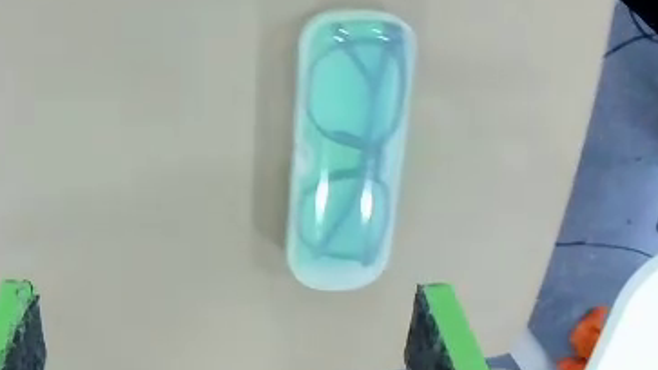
please estimate depth for the mint green case @ 356,53
(in cm) Leave out the unit.
Answer: 32.5
How wide is the mint green case @ 356,53, for grasping purposes, in cm? Leave out the unit.
Answer: 5.9
